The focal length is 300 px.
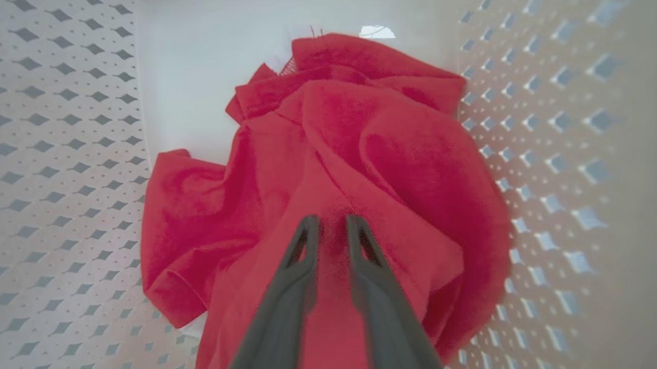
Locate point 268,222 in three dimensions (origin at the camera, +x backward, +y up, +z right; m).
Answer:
(-0.161, -0.021, -0.032)

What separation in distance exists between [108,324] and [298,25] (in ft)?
0.678

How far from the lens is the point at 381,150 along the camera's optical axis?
4.89 inches

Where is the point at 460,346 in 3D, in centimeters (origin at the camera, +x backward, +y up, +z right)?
(-14.6, -8.1, 6.6)

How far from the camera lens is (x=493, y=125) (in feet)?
0.456

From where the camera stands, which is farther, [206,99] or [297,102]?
[206,99]

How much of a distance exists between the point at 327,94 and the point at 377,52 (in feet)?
0.146

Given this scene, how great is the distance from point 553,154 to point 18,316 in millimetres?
227

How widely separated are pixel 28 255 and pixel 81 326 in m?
0.047

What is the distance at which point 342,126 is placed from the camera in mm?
126

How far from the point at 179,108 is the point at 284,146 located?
0.101 metres

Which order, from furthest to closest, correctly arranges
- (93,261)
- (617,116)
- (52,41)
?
(93,261) > (52,41) > (617,116)

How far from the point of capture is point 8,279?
0.409 feet

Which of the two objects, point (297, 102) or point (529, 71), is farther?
point (297, 102)

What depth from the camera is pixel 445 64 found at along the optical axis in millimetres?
171

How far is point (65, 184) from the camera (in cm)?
14.7

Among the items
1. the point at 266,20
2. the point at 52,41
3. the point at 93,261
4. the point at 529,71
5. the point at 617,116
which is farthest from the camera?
the point at 266,20

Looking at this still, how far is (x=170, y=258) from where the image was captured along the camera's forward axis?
0.580 ft

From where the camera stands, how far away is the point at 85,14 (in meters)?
0.143

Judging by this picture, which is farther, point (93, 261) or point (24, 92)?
point (93, 261)

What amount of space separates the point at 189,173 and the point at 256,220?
0.153 ft

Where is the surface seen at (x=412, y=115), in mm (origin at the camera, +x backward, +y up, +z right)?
(-125, 29, 35)

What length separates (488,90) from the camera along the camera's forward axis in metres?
0.139
